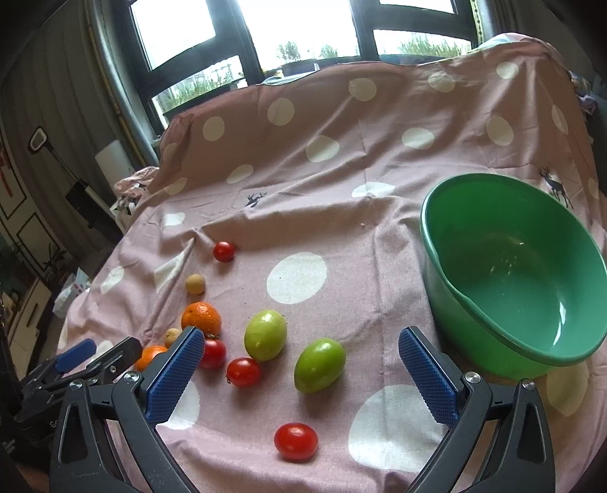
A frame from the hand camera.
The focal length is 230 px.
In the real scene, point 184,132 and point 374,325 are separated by 0.660 m, point to point.
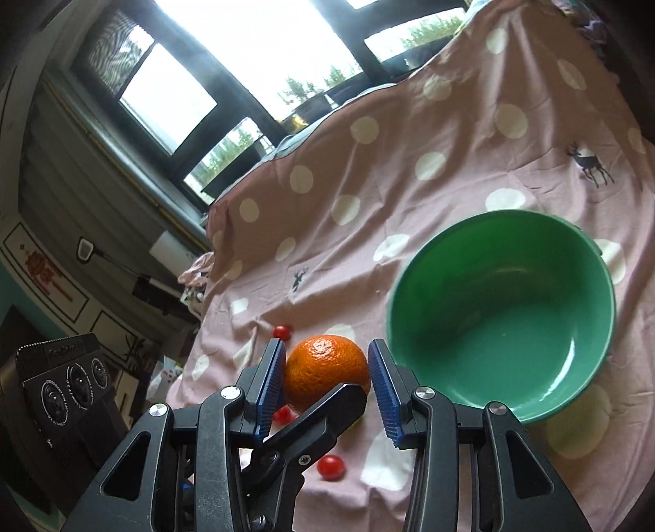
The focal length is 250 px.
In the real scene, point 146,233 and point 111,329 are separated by 1.250 m, point to point.
